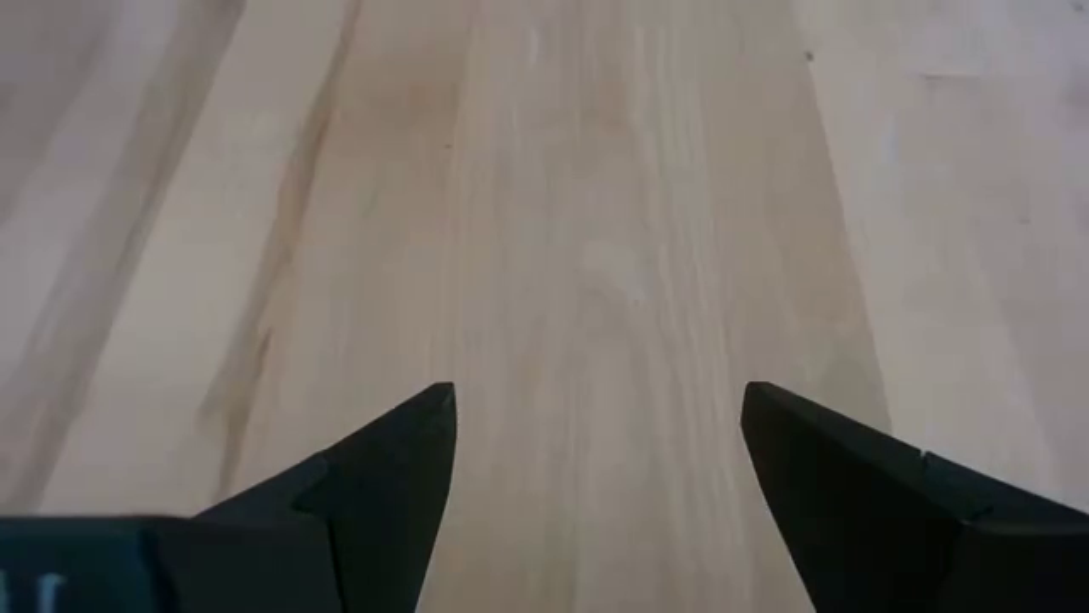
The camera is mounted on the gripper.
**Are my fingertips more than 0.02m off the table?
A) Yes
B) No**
A

